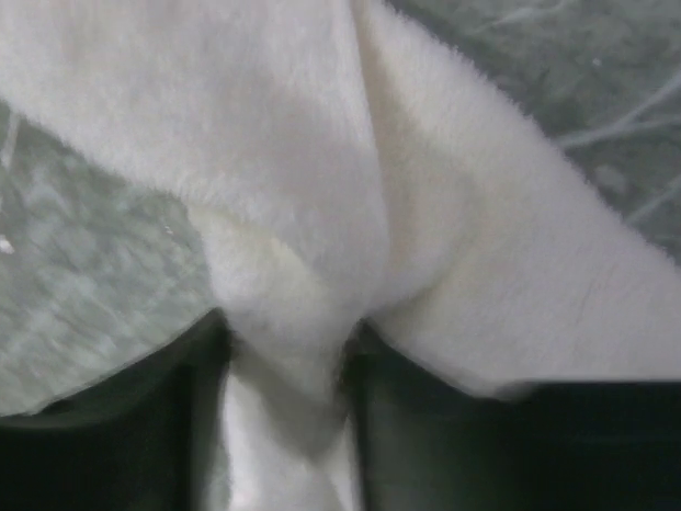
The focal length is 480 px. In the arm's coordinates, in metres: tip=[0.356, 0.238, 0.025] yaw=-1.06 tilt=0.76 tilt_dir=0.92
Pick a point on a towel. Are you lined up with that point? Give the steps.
Towel: pixel (393, 207)
Spot straight below the gripper: (285, 320)
Gap right in the picture ≈ 0.033 m
Gap up in the picture ≈ 0.036 m
Picture right, in the arm's axes = (cos(yaw), sin(yaw)) = (cos(-1.06), sin(-1.06)) = (0.489, -0.872)
Picture up, in the arm's axes = (-sin(yaw), cos(yaw)) = (0.872, 0.489)
Move = gap right · picture right + gap up · picture up = 0.033 · (0.489, -0.872) + 0.036 · (0.872, 0.489) = (0.048, -0.011) m
New position = tip + move = (0.356, 0.238) + (0.048, -0.011) = (0.404, 0.227) m
Length of the move = √(0.048² + (-0.011)²) = 0.049 m
Lined up (within 0.02 m)? 0.049 ≥ 0.02, so no
